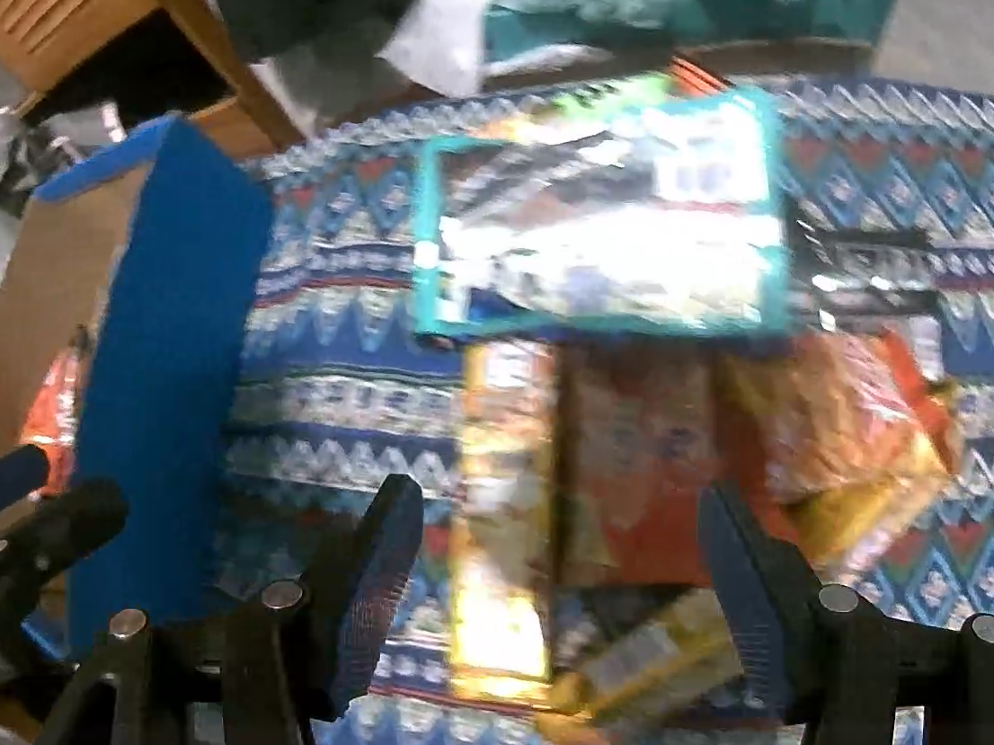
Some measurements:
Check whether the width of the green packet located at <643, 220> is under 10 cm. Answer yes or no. Yes.
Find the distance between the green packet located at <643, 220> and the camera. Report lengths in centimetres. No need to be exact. Around 20 cm.
